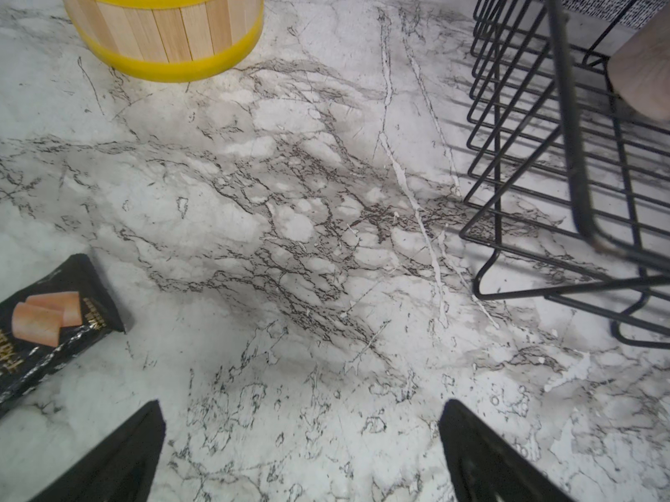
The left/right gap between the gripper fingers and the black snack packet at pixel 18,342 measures 141 mm left.
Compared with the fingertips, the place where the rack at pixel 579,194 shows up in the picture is higher.
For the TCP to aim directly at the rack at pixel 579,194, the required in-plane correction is 90 mm right and 64 mm up.
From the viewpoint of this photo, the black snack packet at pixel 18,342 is 142 mm away.
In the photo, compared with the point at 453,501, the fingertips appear higher.
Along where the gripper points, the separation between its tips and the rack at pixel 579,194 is 26 mm.
